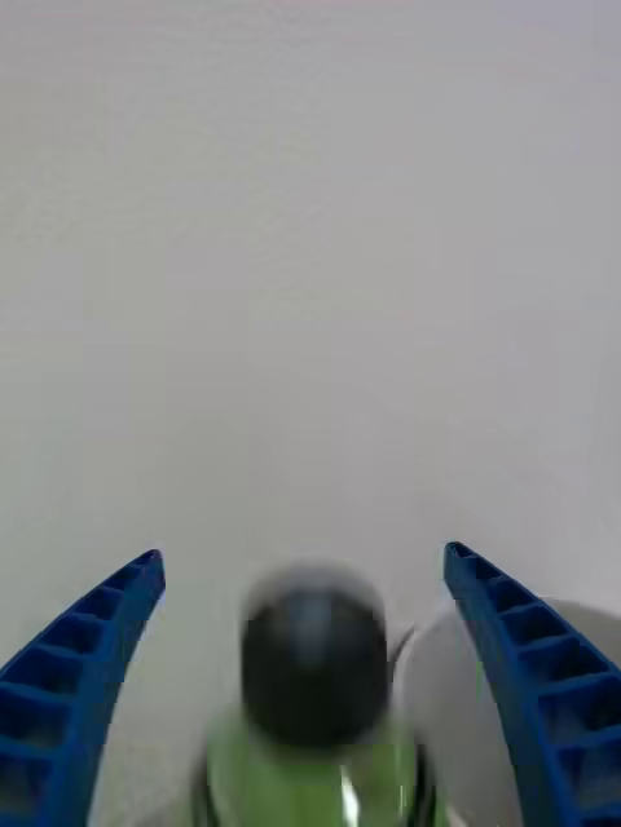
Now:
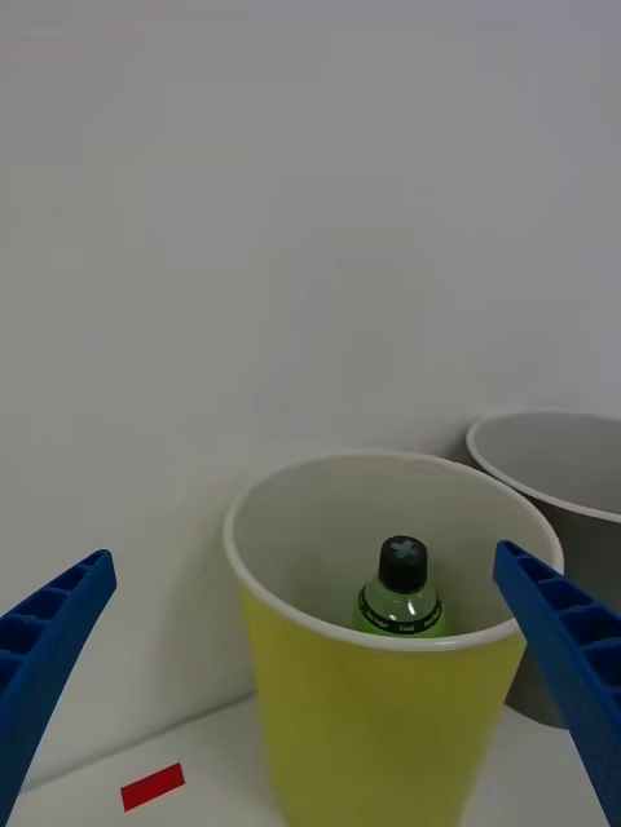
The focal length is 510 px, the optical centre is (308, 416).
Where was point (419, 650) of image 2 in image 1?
out of view
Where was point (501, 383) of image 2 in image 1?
[432, 580]
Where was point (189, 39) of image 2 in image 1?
out of view
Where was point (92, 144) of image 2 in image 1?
out of view
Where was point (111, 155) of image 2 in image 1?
out of view
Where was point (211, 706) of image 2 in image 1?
out of view
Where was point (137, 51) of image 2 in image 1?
out of view
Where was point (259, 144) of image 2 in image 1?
out of view
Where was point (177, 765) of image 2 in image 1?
out of view
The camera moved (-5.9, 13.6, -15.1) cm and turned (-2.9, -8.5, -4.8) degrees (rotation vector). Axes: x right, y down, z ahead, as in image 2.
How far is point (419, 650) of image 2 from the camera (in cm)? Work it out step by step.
Match in image 1: out of view, so can't triangulate
Depth by eye ≈ 23.6 cm
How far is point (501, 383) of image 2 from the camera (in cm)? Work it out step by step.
Match in image 1: (432, 580)
Lens distortion: small
With the camera's turn undone = (432, 580) rotated by (2.9, 8.5, 4.8) degrees = (499, 572)
Parallax in y = 572 - 383 = 189 px
Pixels from centre = 572 - 416 = 156 px
Depth = (focal length × move down - pixels from centre × move ahead) / parallax = (510 × 13.6 - 156 × (-15.1)) / 189 = (6936 - (-2355.6)) / 189 = 9291.6 / 189 = 49.2 cm
